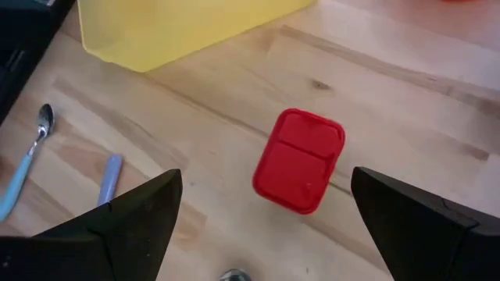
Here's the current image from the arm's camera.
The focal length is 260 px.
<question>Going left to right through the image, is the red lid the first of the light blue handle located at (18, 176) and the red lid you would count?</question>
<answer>no</answer>
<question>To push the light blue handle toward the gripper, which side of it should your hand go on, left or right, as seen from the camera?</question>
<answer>left</answer>
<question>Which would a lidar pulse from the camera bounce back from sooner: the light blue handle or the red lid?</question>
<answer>the red lid</answer>
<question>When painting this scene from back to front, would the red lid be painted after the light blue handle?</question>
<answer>yes</answer>
